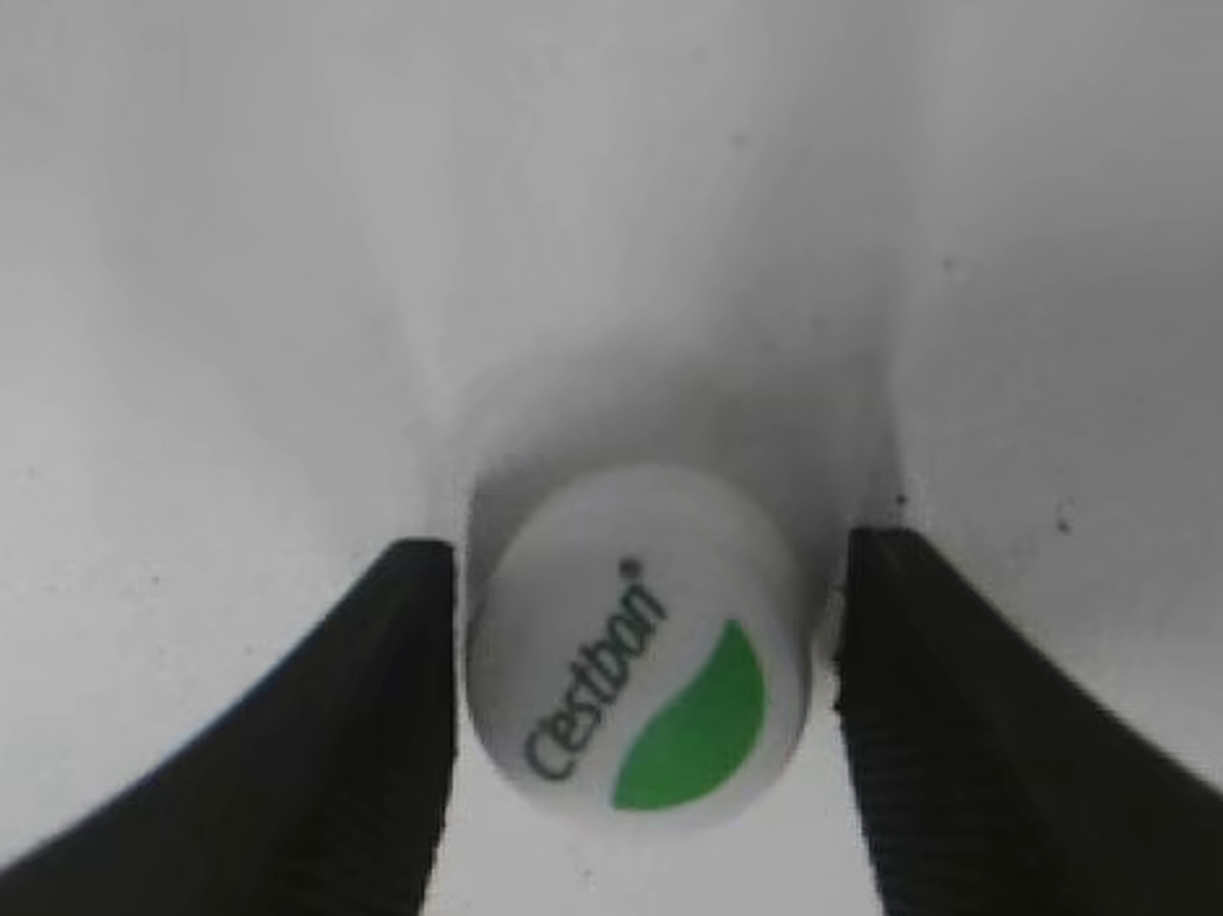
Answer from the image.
70 millimeters wide hole, the cap pass or not
Return a boolean.
Answer:
true
